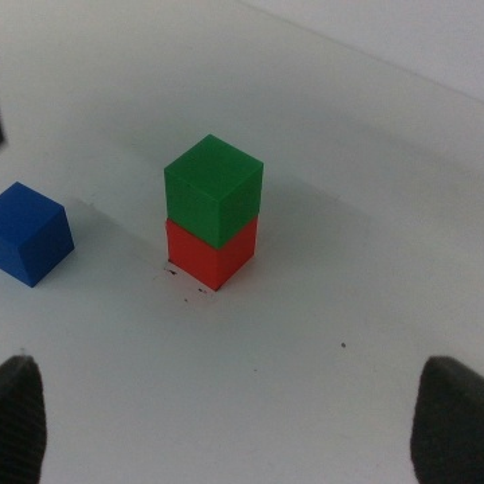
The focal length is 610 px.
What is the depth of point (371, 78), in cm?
66.7
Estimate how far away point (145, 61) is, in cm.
67.9
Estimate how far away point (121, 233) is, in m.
0.509
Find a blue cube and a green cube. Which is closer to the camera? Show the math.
Blue cube: pixel (22, 227), depth ~ 44.8 cm
Green cube: pixel (213, 179), depth ~ 40.7 cm
Depths: 40.7 < 44.8
Closer to the camera: green cube
